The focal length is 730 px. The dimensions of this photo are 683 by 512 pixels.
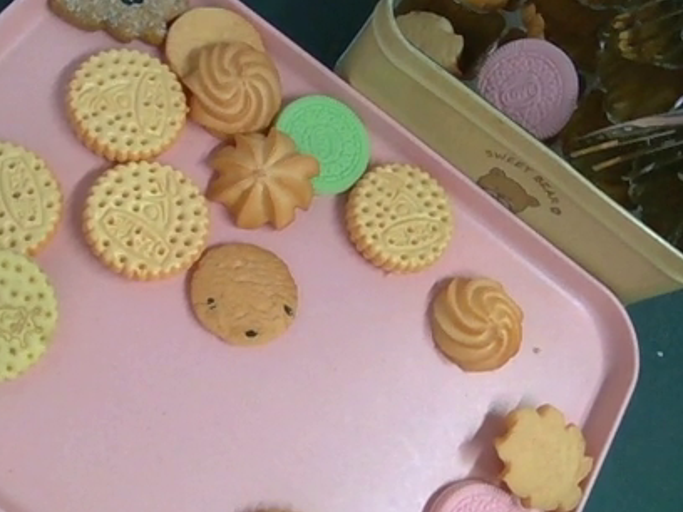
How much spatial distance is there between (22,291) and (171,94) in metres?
0.100

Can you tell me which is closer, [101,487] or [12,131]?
[101,487]

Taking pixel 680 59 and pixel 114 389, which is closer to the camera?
pixel 114 389

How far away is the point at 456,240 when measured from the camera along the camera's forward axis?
0.335m

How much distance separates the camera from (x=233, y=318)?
279 mm

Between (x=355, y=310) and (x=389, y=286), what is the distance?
0.064 ft

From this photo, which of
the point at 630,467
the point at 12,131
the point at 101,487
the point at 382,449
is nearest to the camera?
the point at 101,487

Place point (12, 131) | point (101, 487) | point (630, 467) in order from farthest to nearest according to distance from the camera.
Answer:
point (630, 467), point (12, 131), point (101, 487)

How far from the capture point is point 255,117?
300 millimetres

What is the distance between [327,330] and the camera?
0.299 metres

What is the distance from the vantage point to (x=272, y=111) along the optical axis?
0.306 m

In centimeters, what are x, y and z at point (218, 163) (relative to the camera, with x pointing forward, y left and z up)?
(29.2, 5.0, 3.7)

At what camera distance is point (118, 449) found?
25.4 centimetres

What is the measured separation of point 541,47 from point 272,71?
0.385 ft

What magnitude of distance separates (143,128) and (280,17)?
93 millimetres

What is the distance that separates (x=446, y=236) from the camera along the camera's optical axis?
0.320 metres

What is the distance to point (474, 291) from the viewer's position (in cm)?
31.7

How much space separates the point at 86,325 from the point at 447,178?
0.560 ft

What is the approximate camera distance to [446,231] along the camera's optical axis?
1.053 feet

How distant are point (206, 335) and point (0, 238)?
8.4cm

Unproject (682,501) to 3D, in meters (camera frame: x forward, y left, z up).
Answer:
(0.344, -0.153, -0.112)

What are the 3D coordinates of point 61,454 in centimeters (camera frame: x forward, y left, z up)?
(24.6, 9.9, -7.0)
